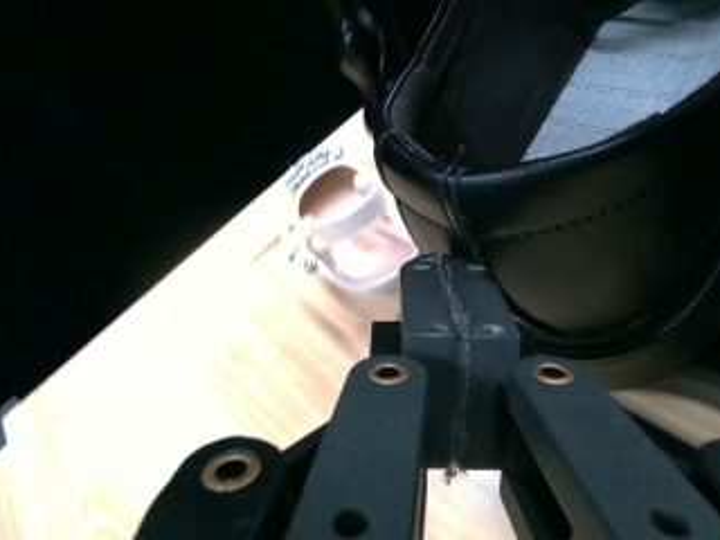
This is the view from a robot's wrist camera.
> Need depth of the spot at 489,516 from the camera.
about 9.3 inches
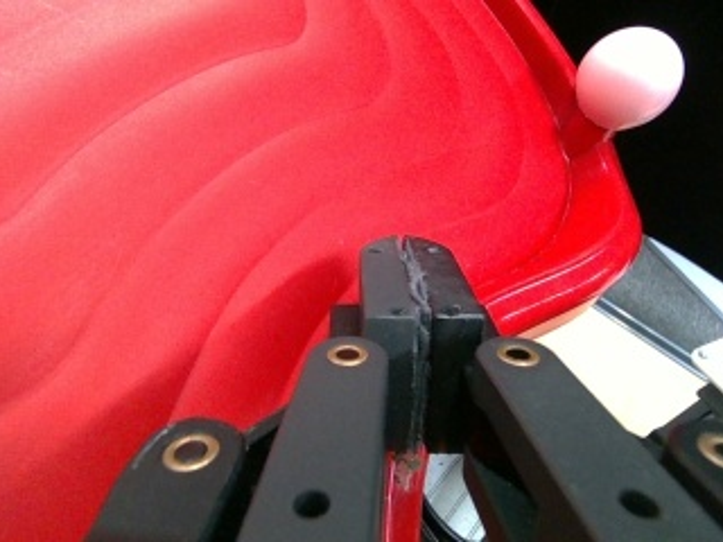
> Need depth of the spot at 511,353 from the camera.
about 3.1 inches
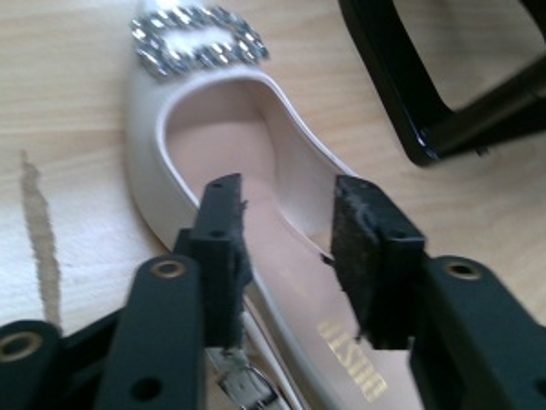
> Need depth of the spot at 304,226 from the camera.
about 7.8 inches
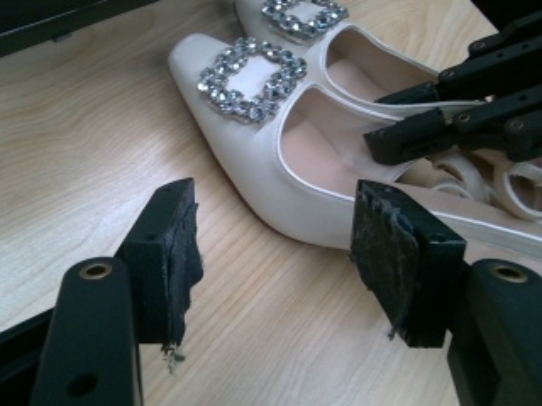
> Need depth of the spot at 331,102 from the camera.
about 8.2 inches
